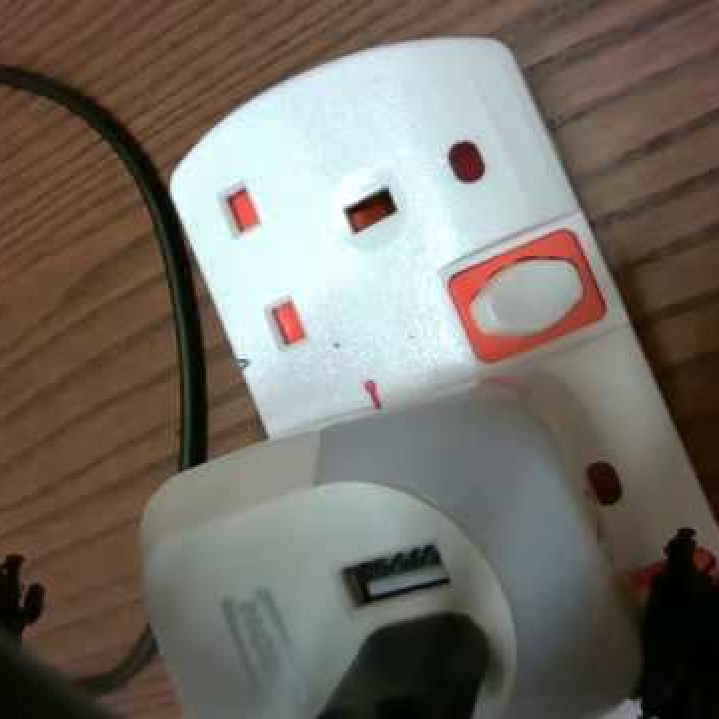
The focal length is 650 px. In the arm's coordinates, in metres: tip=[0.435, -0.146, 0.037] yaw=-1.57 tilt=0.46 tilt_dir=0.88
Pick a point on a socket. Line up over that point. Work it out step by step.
Socket: at (362, 238)
Going straight down, the gripper lands at: (334, 594)
Gap right in the picture ~ -0.004 m
Gap up in the picture ~ 0.052 m
Picture right, in the arm's axes = (cos(yaw), sin(yaw)) = (cos(-1.57), sin(-1.57)) = (0.001, -1.000)
Picture up, in the arm's axes = (-sin(yaw), cos(yaw)) = (1.000, 0.001)
Move = gap right * picture right + gap up * picture up = -0.004 * (0.001, -1.000) + 0.052 * (1.000, 0.001) = (0.052, 0.004) m
New position = tip + move = (0.435, -0.146) + (0.052, 0.004) = (0.487, -0.142) m
Length of the move = sqrt(0.052**2 + 0.004**2) = 0.052 m
Lined up before moving (within 0.02 m)? 0.052 >= 0.02, so no
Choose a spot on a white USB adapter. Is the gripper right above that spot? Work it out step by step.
White USB adapter: at (382, 560)
Going straight down, the gripper lands at: (334, 594)
Gap right in the picture ~ 0.011 m
Gap up in the picture ~ 0.013 m
Picture right, in the arm's axes = (cos(yaw), sin(yaw)) = (cos(-1.57), sin(-1.57)) = (0.001, -1.000)
Picture up, in the arm's axes = (-sin(yaw), cos(yaw)) = (1.000, 0.001)
Move = gap right * picture right + gap up * picture up = 0.011 * (0.001, -1.000) + 0.013 * (1.000, 0.001) = (0.013, -0.011) m
New position = tip + move = (0.435, -0.146) + (0.013, -0.011) = (0.448, -0.157) m
Length of the move = sqrt(0.013**2 + (-0.011)**2) = 0.017 m
Lined up (within 0.02 m)? 0.017 < 0.02, so yes
